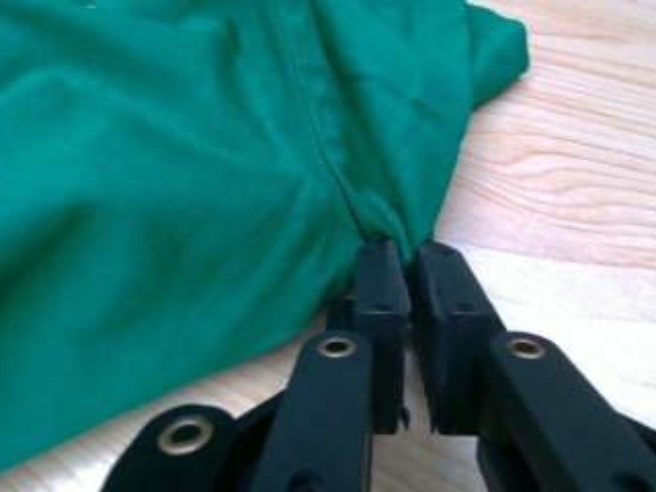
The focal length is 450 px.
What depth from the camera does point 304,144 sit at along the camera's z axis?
4.55 inches

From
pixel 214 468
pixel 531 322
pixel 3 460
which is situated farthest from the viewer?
pixel 531 322

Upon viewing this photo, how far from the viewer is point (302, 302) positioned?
9.7 centimetres

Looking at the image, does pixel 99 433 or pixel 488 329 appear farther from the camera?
pixel 99 433

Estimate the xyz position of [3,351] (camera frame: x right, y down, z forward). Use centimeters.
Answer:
(-6.4, 2.1, 9.4)

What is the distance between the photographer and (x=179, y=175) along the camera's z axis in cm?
9.9

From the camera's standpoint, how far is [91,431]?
0.091m

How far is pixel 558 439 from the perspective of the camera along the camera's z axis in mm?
47

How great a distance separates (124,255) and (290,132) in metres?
0.051

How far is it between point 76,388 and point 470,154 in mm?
119

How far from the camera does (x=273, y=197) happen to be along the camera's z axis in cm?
10.1

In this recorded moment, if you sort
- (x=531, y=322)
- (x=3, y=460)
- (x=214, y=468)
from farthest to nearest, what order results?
(x=531, y=322), (x=3, y=460), (x=214, y=468)

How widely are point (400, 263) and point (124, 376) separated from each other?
62mm

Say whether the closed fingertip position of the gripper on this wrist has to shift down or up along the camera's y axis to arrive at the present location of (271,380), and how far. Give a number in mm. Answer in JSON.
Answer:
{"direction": "down", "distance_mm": 21}

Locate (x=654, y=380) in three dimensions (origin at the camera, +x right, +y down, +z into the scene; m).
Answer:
(0.078, 0.032, 0.100)

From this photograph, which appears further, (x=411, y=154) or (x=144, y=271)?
(x=411, y=154)

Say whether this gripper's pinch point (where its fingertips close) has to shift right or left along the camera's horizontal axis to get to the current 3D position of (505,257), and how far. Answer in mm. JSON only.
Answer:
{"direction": "right", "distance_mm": 31}

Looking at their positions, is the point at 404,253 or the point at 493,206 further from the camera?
the point at 493,206

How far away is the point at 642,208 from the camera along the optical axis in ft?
0.405

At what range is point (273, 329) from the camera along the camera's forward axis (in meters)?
0.096

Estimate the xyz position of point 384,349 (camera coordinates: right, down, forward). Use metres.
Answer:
(0.009, 0.017, 0.073)

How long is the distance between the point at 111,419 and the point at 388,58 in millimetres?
123

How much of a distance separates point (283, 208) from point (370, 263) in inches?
0.97

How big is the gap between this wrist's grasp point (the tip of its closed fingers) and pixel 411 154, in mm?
31

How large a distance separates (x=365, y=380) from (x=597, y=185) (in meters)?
0.109

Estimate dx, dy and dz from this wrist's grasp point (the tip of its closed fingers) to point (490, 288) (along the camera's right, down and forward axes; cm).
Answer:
(2.5, 0.5, 0.4)

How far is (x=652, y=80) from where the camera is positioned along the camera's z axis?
0.487 feet
